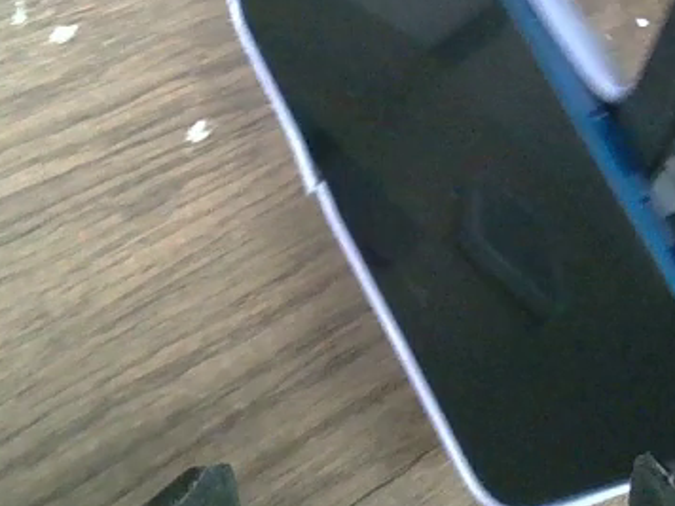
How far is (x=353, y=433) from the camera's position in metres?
0.21

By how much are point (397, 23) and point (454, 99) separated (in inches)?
0.83

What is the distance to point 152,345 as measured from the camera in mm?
226

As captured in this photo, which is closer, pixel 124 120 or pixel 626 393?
pixel 626 393

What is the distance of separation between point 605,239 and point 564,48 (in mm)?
35

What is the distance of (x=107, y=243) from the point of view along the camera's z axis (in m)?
0.24

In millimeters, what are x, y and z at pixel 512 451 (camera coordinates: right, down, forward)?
(37, 42, 153)

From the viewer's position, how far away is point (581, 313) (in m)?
0.13

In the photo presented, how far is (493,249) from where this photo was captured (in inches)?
5.66

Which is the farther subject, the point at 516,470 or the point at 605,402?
the point at 516,470

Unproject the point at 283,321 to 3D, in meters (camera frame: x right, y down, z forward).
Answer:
(-0.016, 0.021, 0.229)

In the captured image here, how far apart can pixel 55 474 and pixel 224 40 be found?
157 mm

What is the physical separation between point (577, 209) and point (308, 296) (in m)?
0.12

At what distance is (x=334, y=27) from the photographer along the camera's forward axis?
16.6 centimetres

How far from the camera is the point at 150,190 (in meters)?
0.25

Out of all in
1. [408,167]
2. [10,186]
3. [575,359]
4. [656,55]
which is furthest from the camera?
[10,186]

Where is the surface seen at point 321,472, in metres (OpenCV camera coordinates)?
(-0.004, 0.061, 0.209)

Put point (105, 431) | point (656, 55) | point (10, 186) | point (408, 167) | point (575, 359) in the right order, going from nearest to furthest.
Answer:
1. point (656, 55)
2. point (575, 359)
3. point (408, 167)
4. point (105, 431)
5. point (10, 186)

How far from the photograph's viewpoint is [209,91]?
0.27m

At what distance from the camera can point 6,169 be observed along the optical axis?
0.829 ft

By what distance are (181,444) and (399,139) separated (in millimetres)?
110

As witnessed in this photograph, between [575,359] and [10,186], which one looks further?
[10,186]

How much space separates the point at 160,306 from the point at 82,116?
7.7cm
